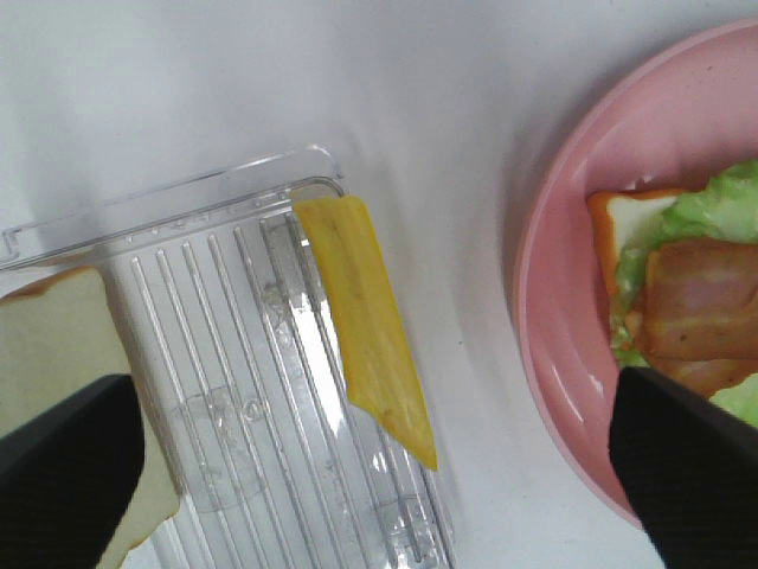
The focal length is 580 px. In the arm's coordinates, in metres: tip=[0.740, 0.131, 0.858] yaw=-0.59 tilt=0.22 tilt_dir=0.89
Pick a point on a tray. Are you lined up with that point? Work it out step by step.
Tray: at (293, 480)
Spot straight below the gripper: (368, 332)
Gap right in the image ≈ -0.029 m
Gap up in the image ≈ -0.084 m
Image right, in the arm's axes = (cos(yaw), sin(yaw)) = (cos(-0.59), sin(-0.59)) = (0.831, -0.556)
Image up, in the arm's axes = (-sin(yaw), cos(yaw)) = (0.556, 0.831)
Move = gap right · image right + gap up · image up = -0.029 · (0.831, -0.556) + (-0.084) · (0.556, 0.831) = (-0.071, -0.054) m
Target = tip + move = (0.740, 0.131) + (-0.071, -0.054) = (0.669, 0.077) m
Distance to move = √((-0.071)² + (-0.054)²) = 0.089 m
Lined up (within 0.02 m)? 0.089 ≥ 0.02, so no
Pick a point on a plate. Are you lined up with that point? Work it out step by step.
Plate: at (678, 121)
Spot straight below the gripper: (368, 332)
Gap right in the image ≈ 0.124 m
Gap up in the image ≈ 0.072 m
Image right, in the arm's axes = (cos(yaw), sin(yaw)) = (cos(-0.59), sin(-0.59)) = (0.831, -0.556)
Image up, in the arm's axes = (-sin(yaw), cos(yaw)) = (0.556, 0.831)
Move = gap right · image right + gap up · image up = 0.124 · (0.831, -0.556) + 0.072 · (0.556, 0.831) = (0.143, -0.009) m
Target = tip + move = (0.740, 0.131) + (0.143, -0.009) = (0.883, 0.122) m
Distance to move = √(0.143² + (-0.009)²) = 0.143 m
Lined up (within 0.02 m)? 0.143 ≥ 0.02, so no
